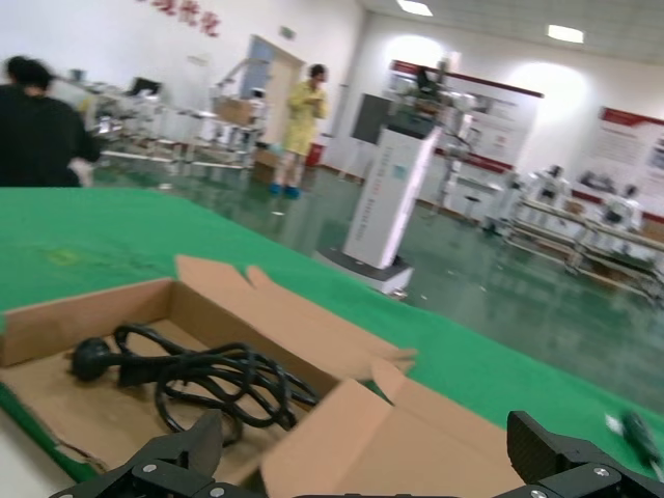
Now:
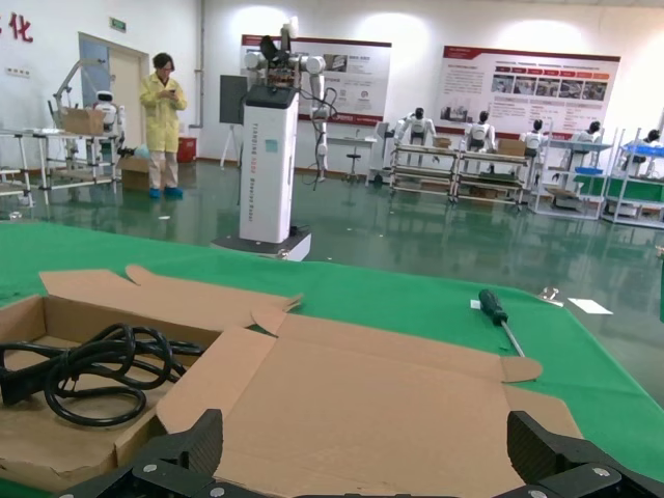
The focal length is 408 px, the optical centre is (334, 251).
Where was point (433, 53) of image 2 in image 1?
[587, 112]
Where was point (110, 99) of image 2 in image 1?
[262, 96]
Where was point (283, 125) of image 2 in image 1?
[416, 154]
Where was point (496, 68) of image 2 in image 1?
[659, 142]
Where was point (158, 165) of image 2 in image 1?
[285, 163]
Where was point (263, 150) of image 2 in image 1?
[389, 175]
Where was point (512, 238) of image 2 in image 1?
[630, 331]
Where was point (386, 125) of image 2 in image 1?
[515, 175]
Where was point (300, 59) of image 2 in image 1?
[449, 94]
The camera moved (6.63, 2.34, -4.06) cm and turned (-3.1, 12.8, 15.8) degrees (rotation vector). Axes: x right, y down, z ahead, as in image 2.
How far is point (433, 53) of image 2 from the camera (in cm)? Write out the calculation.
Same point in image 1: (587, 112)
Lens distortion: small
Corrected for the turn = (587, 112) rotated by (3.1, -12.8, -15.8) degrees = (435, 54)
Parallax in x = 435 − 433 = 2 px, too small to triangulate
Depth by eye ≈ 611.1 cm
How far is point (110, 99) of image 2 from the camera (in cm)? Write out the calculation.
Same point in image 1: (262, 96)
Lens distortion: small
Corrected for the turn = (262, 96) rotated by (3.1, -12.8, -15.8) degrees = (112, 98)
Parallax in x = 112 − 110 = 2 px, too small to triangulate
Depth by eye ≈ 507.4 cm
